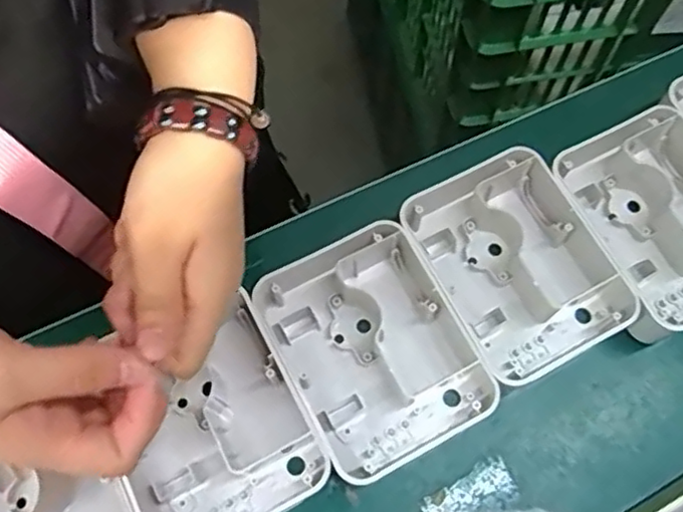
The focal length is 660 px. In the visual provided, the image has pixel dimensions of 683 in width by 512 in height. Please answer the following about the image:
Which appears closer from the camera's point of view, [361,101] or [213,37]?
[213,37]

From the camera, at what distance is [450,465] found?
38.0 centimetres

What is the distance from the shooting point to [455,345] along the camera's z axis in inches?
15.22

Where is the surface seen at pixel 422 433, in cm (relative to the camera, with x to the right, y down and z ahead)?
(4.7, 10.3, 37.8)

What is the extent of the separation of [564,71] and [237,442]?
0.471 metres

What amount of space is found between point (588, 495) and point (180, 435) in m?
0.235

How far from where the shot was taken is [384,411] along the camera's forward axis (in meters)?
0.383

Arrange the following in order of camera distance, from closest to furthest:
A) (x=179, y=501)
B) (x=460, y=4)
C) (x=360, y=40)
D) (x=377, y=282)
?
1. (x=179, y=501)
2. (x=377, y=282)
3. (x=460, y=4)
4. (x=360, y=40)

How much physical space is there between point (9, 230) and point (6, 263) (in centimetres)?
2.2

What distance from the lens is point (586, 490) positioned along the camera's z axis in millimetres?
368

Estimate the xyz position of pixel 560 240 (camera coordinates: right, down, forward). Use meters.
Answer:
(0.140, -0.010, 0.410)

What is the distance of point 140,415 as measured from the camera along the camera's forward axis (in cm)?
27.4

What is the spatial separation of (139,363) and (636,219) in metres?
0.321

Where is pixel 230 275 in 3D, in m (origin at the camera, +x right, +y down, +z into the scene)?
(-0.047, 0.008, 0.284)

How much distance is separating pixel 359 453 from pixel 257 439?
2.31 inches

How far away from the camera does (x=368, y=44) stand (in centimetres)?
119.0

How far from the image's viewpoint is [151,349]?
0.260 metres

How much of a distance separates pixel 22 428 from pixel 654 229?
356 millimetres

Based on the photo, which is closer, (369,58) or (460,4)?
(460,4)

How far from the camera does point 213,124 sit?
27.4cm

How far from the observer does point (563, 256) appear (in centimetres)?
41.2

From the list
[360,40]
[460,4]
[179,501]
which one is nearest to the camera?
[179,501]

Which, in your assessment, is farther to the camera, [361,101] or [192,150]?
[361,101]
